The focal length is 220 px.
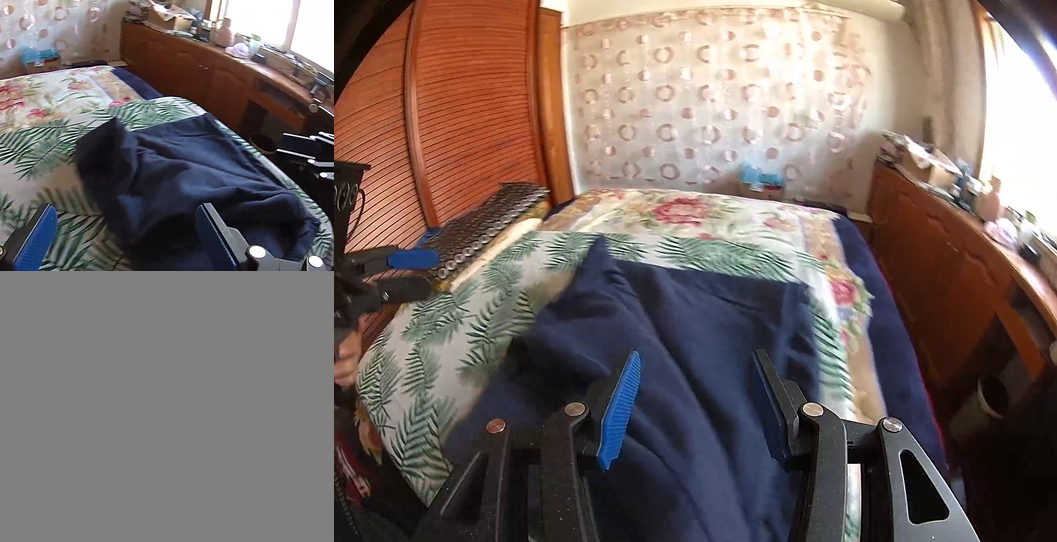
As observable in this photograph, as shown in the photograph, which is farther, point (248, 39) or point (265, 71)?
point (248, 39)

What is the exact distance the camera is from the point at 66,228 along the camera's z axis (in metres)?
0.205

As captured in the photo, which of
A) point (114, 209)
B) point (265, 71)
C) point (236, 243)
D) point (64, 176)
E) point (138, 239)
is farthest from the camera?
point (265, 71)

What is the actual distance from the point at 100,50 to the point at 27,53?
0.726 metres

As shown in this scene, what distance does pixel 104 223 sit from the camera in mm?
225

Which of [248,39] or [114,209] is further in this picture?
[248,39]

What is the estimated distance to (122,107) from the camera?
0.438 m

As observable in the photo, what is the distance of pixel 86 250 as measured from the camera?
7.55 inches

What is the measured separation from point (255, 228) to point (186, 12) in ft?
6.173

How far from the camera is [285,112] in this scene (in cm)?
113.3

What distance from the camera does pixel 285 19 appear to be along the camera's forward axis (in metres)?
1.322

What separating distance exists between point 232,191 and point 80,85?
3.542 ft

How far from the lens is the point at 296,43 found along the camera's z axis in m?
1.331

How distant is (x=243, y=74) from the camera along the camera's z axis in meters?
1.272

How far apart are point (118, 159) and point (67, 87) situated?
38.16 inches

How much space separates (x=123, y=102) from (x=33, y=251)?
99.6 cm

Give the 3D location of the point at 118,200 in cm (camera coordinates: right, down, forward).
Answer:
(-5.5, 7.5, 24.4)

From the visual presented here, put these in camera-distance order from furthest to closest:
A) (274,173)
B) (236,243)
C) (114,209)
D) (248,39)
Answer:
1. (248,39)
2. (274,173)
3. (114,209)
4. (236,243)

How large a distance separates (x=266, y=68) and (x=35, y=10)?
1814mm

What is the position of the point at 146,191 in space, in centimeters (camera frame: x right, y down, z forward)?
(-2.3, 6.7, 25.7)

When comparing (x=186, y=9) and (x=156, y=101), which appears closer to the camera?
(x=156, y=101)

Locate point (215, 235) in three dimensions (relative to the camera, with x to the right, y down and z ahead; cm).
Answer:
(2.3, 4.3, 9.0)

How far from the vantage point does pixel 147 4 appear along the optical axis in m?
1.713
